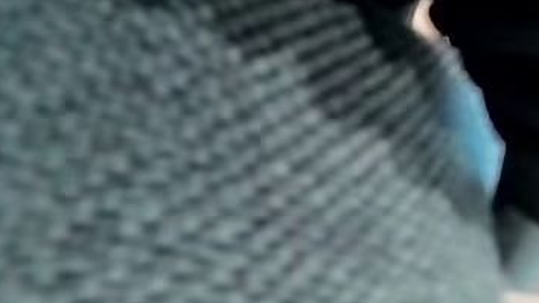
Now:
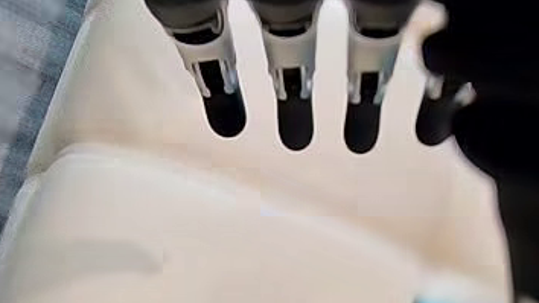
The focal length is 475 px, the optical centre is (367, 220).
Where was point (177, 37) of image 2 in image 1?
moved
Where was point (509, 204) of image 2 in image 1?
on the gripper
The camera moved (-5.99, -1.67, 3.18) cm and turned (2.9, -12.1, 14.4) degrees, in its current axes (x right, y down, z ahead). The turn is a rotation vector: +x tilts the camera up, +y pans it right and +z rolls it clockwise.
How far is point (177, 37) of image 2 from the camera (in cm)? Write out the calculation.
Match in image 1: it moved, so can't triangulate
Depth by eye ≈ 13.3 cm
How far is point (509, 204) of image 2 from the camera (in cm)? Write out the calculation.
Match in image 1: it moves with the camera, so can't triangulate
Depth by eye ≈ 6.4 cm
